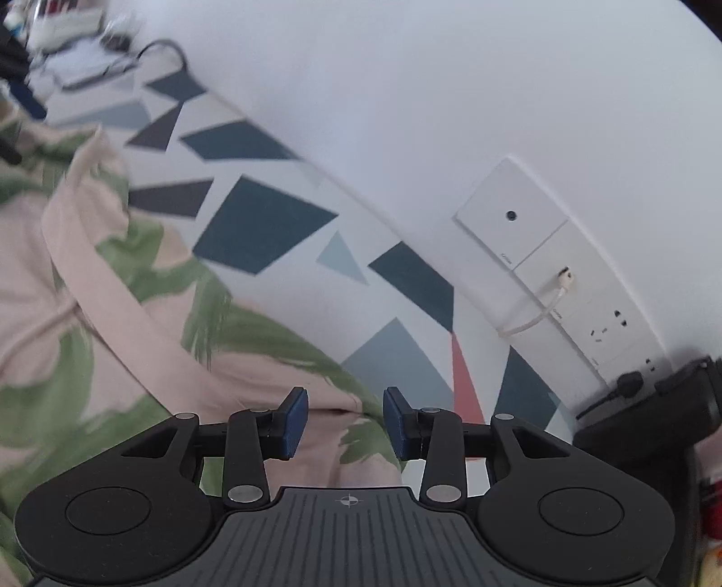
how much further back is pixel column 413, row 328 compared to pixel column 390, row 400
[centimetres] Leave out the unit.

18.3

how much further back is pixel column 187, row 155 compared to pixel column 97, row 274
[centimetres] Leave out the unit.

9.8

how much further back is pixel column 312, row 285 compared to pixel column 318, row 516
[centimetres] Leave out the unit.

21.9

What's the depth to pixel column 187, row 57? [centimetres] Leave out the unit.

37.1

Next, the distance between pixel column 413, row 328 and pixel column 97, row 274. [centimetres] Leave out the unit.

26.0

Measure how far pixel column 390, row 400 and pixel column 187, row 57 are from each other. [centimetres] Leave out the unit.

56.4

